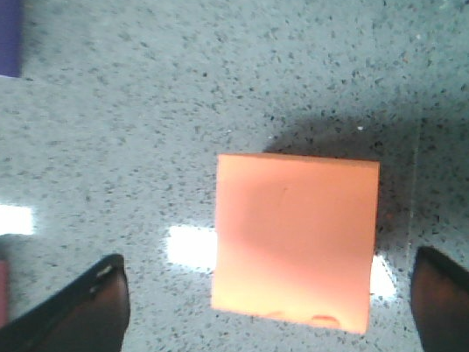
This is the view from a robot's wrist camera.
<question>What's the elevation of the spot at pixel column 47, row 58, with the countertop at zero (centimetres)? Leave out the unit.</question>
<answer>0.0</answer>
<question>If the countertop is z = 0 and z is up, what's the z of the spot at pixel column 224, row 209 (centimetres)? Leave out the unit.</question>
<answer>5.8</answer>
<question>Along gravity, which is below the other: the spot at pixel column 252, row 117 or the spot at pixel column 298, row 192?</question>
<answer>spot at pixel column 252, row 117</answer>
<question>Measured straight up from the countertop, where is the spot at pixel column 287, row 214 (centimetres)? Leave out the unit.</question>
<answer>5.8</answer>
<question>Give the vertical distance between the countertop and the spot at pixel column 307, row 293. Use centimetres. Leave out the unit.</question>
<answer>5.8</answer>
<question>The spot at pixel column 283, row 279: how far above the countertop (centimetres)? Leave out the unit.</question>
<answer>5.8</answer>
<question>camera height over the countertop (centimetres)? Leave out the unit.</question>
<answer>21.3</answer>
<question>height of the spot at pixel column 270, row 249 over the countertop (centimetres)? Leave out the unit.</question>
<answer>5.8</answer>
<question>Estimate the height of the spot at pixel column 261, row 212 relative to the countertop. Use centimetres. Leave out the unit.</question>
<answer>5.8</answer>
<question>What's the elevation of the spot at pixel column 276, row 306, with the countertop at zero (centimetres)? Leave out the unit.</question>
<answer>5.7</answer>
